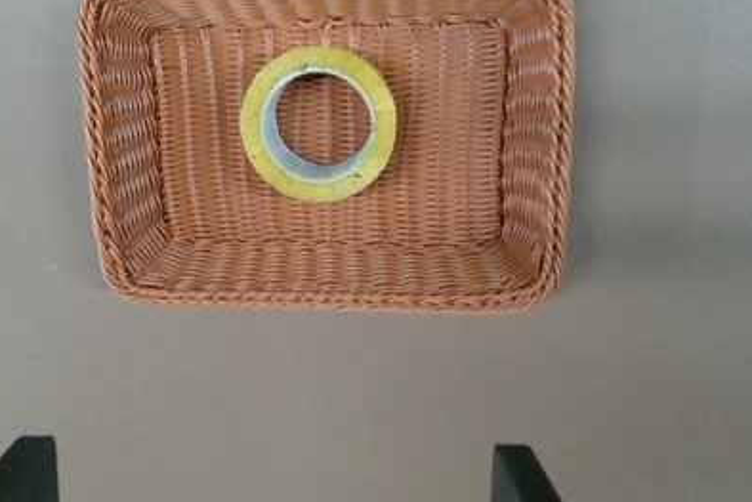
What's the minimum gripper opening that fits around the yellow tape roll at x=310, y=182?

Around 0.111 m.

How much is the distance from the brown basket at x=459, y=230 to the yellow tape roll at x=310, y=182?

Around 0.130 m.

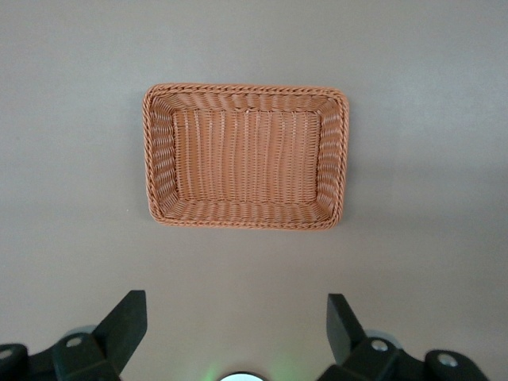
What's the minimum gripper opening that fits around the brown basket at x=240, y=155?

Around 0.242 m.

